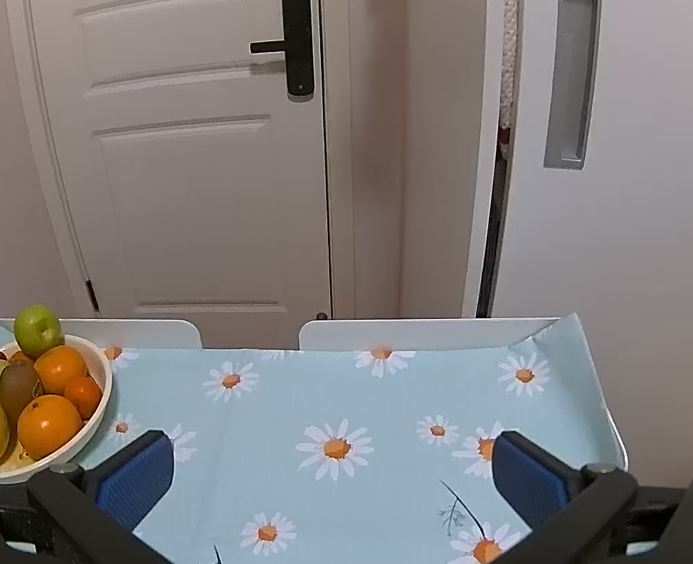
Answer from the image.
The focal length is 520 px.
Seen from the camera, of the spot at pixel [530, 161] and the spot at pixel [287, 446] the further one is the spot at pixel [530, 161].
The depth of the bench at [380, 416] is 472mm.
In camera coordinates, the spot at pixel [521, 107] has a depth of 488mm.
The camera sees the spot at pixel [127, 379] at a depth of 512mm.
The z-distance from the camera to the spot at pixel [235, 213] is 1435mm.
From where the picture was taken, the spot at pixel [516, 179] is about 528mm away.
